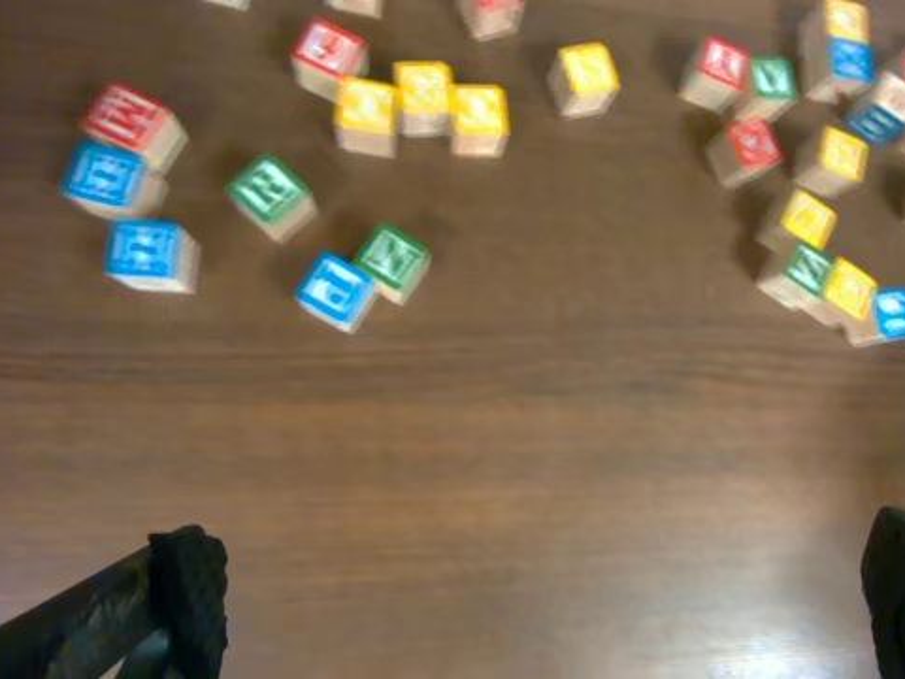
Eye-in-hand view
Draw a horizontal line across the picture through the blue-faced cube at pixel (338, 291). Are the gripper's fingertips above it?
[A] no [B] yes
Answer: [A]
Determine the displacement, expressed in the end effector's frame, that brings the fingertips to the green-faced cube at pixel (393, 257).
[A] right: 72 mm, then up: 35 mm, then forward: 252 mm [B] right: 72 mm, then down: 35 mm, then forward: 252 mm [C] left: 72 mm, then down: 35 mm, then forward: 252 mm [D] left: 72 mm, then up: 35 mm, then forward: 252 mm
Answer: [C]
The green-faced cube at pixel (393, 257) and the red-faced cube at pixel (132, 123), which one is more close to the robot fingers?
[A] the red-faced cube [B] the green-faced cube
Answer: [B]
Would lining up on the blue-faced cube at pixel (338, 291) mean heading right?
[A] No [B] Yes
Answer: [A]
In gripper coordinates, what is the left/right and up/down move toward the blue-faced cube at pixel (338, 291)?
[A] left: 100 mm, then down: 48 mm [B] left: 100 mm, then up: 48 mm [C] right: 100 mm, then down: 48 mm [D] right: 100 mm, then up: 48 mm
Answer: [A]
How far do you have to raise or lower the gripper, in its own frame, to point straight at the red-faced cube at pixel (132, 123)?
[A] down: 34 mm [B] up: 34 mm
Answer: [B]
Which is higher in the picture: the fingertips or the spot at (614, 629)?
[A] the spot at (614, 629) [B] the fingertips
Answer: [B]
